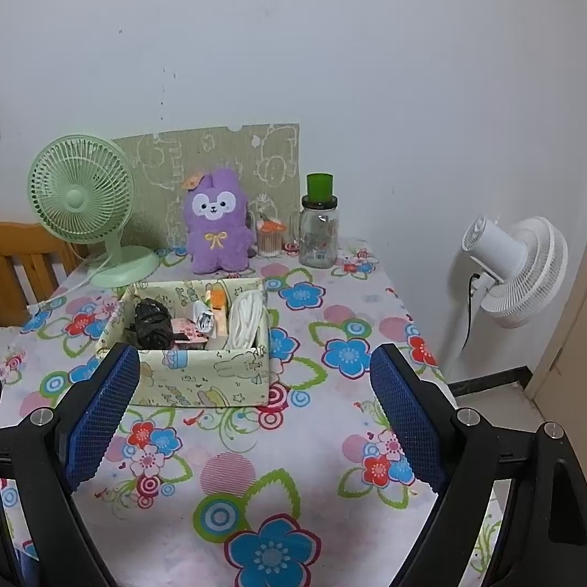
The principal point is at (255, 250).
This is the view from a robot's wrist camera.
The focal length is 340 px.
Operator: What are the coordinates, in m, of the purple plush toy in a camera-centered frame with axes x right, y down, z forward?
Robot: (-0.078, -0.102, 0.679)
